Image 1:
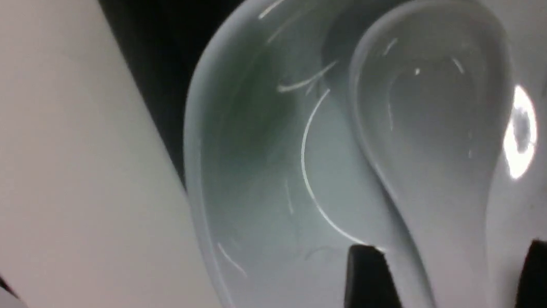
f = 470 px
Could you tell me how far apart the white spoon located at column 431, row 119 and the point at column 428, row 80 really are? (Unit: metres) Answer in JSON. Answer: {"answer_m": 0.013}
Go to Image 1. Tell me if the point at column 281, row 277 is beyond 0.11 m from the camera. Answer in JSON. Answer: {"answer": true}
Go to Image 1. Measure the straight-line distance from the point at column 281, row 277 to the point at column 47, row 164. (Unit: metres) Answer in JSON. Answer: {"answer_m": 0.090}
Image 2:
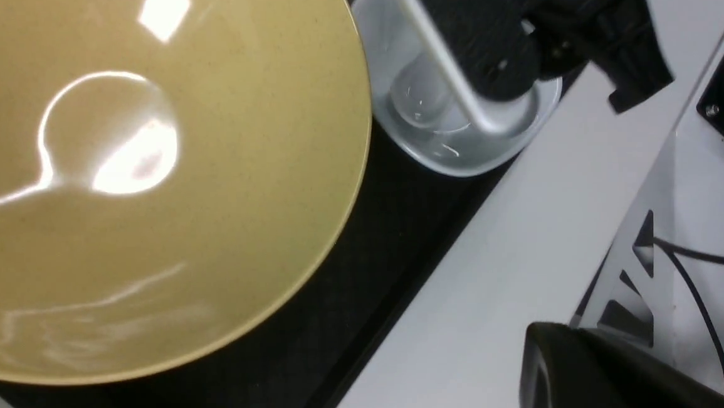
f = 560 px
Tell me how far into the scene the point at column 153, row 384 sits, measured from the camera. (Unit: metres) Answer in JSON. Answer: {"answer_m": 0.275}
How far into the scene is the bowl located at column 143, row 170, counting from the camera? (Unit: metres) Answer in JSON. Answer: {"answer_m": 0.290}
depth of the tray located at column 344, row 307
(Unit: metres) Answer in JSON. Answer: {"answer_m": 0.312}
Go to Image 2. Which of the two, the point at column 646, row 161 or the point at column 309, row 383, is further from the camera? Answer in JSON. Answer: {"answer": "point at column 646, row 161"}
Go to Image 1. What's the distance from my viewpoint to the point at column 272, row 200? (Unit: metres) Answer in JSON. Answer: {"answer_m": 0.162}
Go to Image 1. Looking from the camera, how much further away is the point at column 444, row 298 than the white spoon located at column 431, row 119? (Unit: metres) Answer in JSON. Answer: {"answer_m": 0.032}
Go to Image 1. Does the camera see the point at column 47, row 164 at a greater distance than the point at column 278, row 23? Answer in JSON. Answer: {"answer": true}
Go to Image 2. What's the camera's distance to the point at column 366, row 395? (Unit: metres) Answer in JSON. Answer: {"answer_m": 0.309}
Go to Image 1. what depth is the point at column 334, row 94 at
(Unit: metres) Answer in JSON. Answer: {"answer_m": 0.143}
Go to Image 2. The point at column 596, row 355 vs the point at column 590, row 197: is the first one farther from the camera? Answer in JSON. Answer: {"answer": false}
